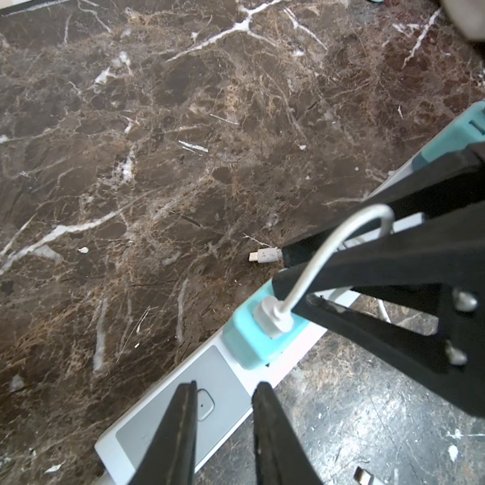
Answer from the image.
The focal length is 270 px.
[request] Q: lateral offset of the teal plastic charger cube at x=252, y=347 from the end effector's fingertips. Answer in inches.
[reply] right by 0.5
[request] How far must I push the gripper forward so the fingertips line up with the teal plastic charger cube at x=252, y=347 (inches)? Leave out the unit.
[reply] 1.1
